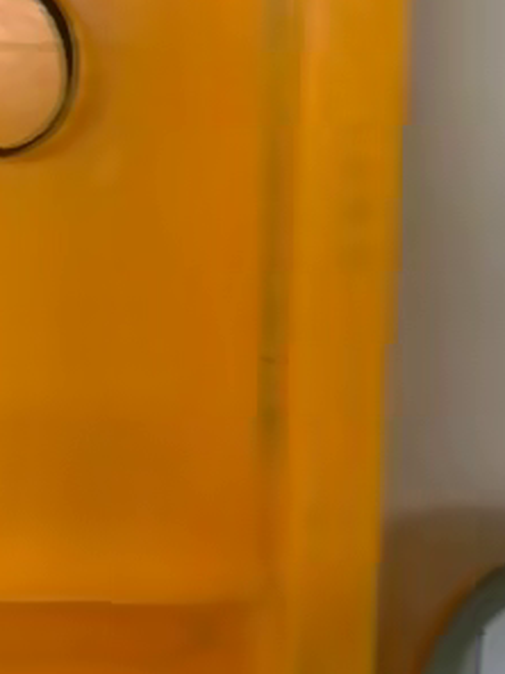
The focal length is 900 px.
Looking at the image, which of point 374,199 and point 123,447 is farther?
point 123,447

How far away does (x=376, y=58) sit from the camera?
140 mm

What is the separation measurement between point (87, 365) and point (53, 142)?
52 millimetres

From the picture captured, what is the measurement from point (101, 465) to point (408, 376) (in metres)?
0.080

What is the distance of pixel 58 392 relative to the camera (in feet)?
0.732

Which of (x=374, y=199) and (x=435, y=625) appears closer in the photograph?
(x=374, y=199)

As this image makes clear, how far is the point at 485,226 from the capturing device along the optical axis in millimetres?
213

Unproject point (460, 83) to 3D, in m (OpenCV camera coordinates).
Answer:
(0.048, -0.058, 0.206)

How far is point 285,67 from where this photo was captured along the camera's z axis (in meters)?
0.206

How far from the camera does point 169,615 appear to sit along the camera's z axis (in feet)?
0.765

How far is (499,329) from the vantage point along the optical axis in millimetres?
218

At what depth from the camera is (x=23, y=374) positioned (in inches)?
8.75

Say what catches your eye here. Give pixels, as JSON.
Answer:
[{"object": "black cable", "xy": [69, 48]}]

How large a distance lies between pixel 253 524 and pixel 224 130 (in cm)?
9.8

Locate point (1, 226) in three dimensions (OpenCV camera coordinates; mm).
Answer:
(-57, -25, 215)

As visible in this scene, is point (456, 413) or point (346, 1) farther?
point (456, 413)

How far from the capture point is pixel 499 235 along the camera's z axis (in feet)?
0.699

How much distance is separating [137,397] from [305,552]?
79 millimetres
